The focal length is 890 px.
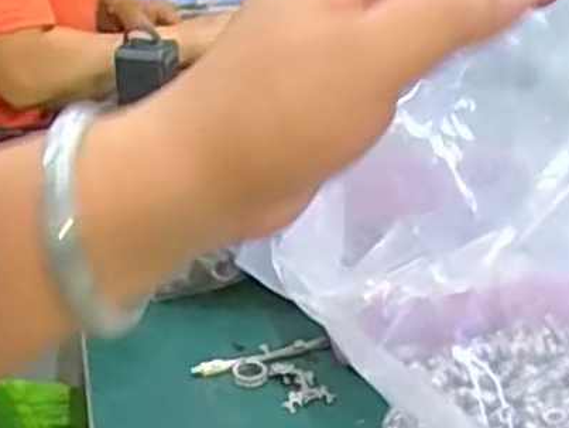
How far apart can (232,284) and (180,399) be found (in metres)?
0.14

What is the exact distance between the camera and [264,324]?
0.64 m

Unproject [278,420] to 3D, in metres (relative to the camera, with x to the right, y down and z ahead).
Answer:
(-0.004, 0.130, 0.549)

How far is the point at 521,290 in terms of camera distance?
576 millimetres

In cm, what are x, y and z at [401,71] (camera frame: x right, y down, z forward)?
(3.1, -3.7, 24.0)

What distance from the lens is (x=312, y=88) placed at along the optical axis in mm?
227

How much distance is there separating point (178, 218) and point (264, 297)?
0.43 m

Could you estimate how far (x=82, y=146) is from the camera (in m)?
0.25

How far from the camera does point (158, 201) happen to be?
0.24 m

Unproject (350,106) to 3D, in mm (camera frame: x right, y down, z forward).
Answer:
(17, -28, 237)

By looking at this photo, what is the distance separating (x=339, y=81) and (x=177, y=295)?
46.6cm

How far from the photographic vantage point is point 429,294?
0.35 m

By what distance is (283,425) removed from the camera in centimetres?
54.4

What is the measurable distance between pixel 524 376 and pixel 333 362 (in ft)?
0.49

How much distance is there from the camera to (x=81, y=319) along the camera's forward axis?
25.4cm

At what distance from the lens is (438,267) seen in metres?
0.35
